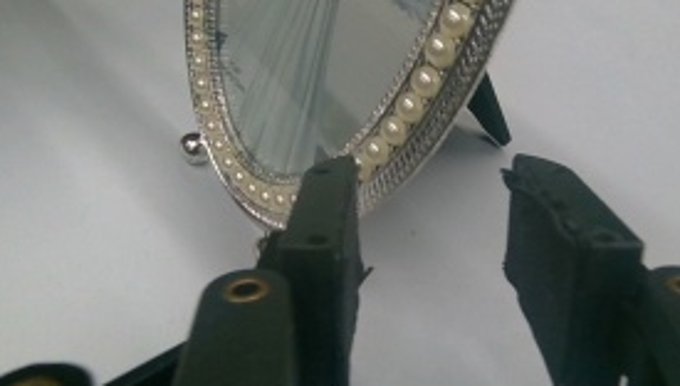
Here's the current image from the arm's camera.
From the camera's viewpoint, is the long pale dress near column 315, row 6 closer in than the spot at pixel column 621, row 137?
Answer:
Yep
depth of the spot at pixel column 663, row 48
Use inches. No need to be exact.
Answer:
Its depth is about 11in.
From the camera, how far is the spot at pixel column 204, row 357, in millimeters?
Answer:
That's 58mm.
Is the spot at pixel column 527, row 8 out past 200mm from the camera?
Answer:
Yep
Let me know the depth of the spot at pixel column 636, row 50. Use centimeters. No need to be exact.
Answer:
It's roughly 29cm from the lens.
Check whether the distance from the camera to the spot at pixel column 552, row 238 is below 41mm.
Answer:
Nope
